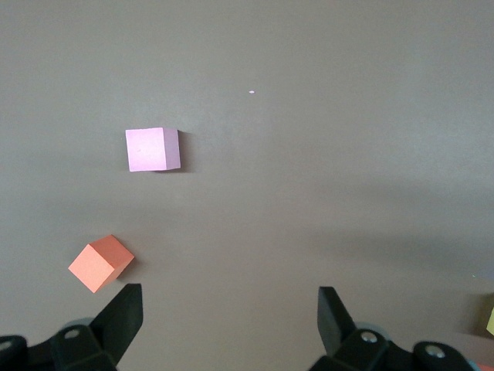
| fingertip-to-loose orange cube @ column 101, row 263 distance (cm) | 39 |
| the loose pink cube @ column 153, row 149 fingertip range (cm) | 33 |
